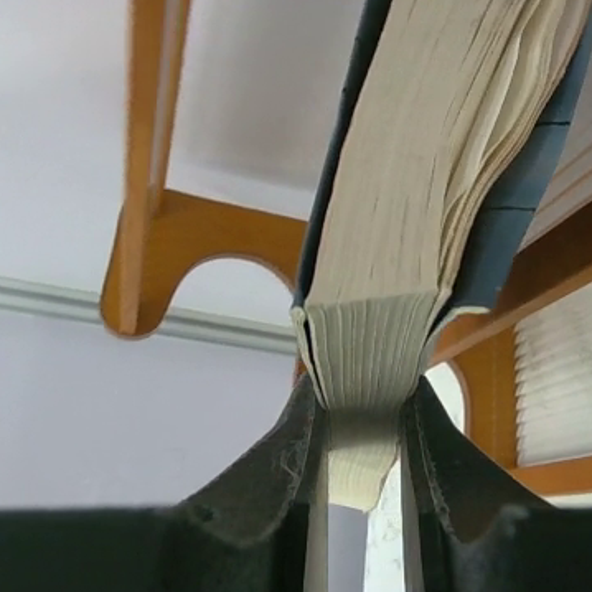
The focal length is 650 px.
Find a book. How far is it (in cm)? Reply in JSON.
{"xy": [477, 14], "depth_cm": 10.7}
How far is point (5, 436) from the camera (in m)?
0.694
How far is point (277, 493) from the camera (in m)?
0.081
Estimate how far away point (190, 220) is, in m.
0.455
